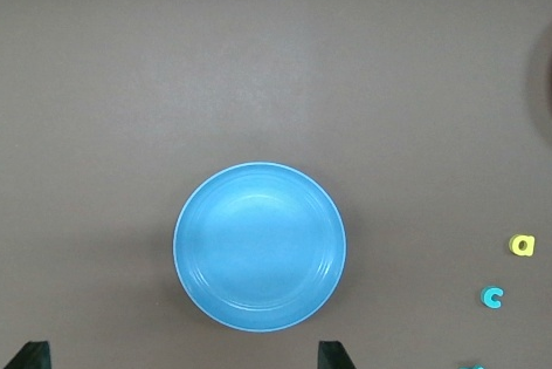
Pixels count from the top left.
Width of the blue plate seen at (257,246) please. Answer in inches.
About 7.8 inches.
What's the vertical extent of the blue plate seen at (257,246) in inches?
Its top is 0.8 inches up.
